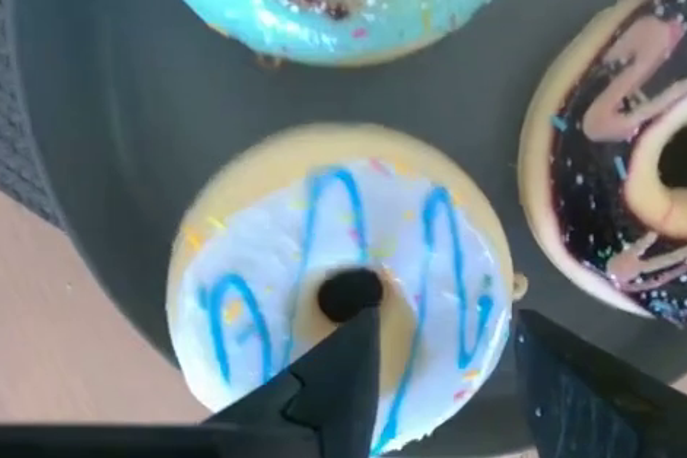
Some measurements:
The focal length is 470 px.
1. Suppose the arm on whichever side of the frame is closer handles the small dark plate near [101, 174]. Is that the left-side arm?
yes
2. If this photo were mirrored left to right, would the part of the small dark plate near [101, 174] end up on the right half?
yes
